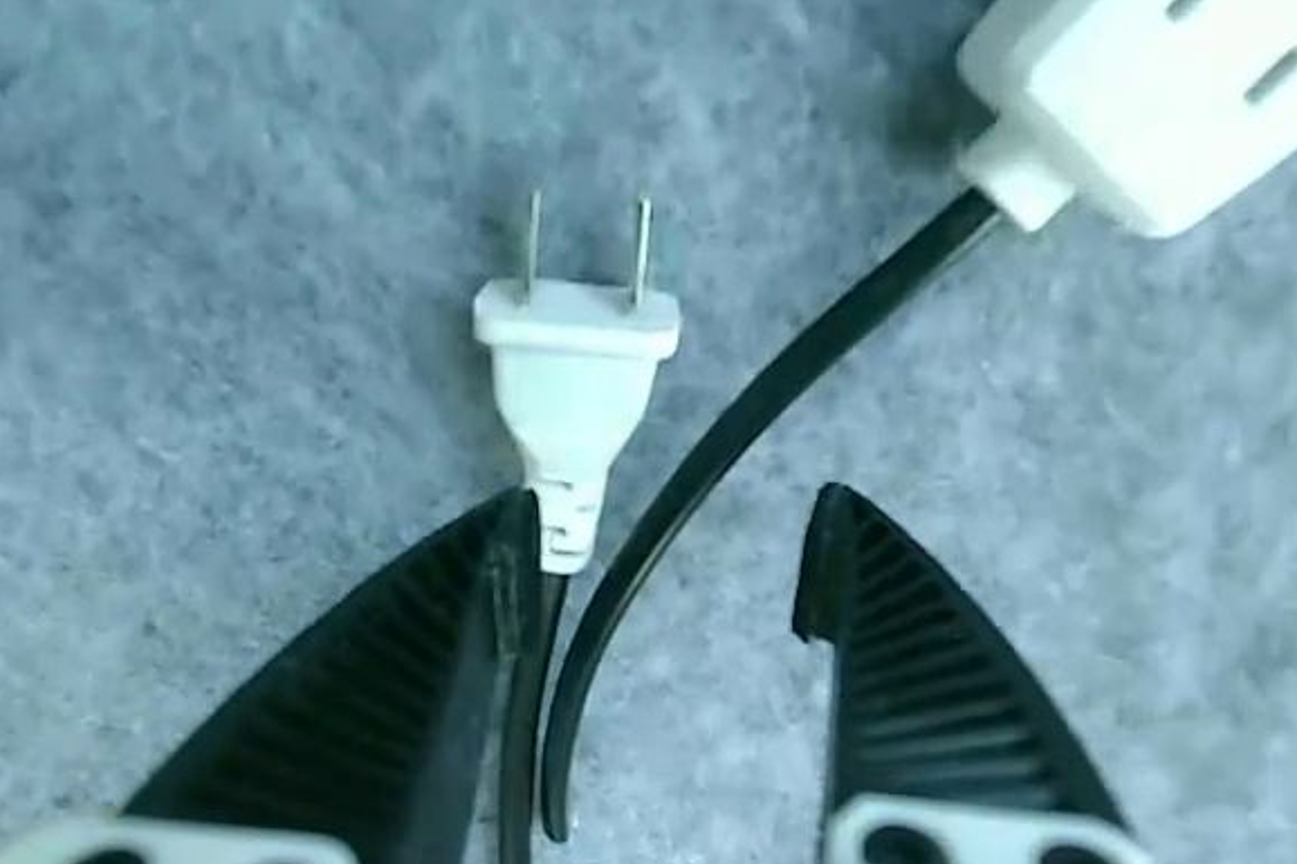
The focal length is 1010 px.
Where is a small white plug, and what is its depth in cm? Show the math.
Position in the image: (580, 348)
Edge pixels: (498, 398), (675, 349)
Span in pixels = √((675 − 498)² + (398 − 349)²) = 184 px
Real span ≈ 2.3 cm
Distance = focal length × real span ÷ span in pixels = 1010 × 2.3 ÷ 184 = 12.6 cm
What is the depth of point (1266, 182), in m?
0.122
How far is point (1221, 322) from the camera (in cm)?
12.9
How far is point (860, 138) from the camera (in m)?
0.119
